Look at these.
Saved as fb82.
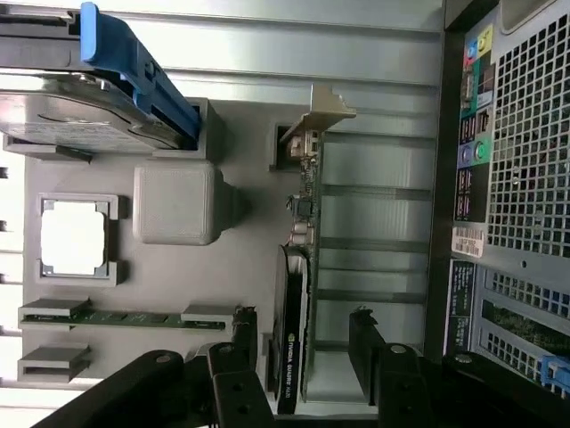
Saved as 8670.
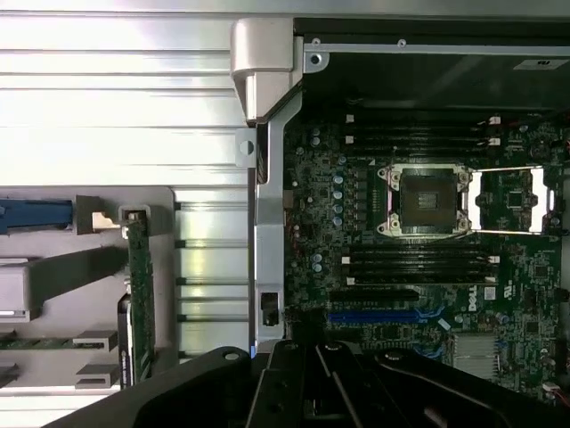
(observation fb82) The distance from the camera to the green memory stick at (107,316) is 24cm.
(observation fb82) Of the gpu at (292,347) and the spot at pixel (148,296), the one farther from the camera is the spot at pixel (148,296).
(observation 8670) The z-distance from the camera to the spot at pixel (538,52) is 20cm.
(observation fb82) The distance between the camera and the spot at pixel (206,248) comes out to 26cm.
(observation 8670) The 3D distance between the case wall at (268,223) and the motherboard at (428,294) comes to 23cm.
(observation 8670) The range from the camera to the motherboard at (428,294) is 36cm.
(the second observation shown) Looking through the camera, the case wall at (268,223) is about 20cm away.
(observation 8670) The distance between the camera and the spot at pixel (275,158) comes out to 22cm.
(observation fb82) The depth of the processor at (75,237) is 24cm.
